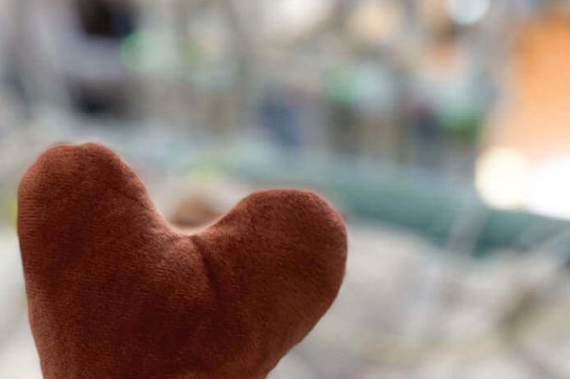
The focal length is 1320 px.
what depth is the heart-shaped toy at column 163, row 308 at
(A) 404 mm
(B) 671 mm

A

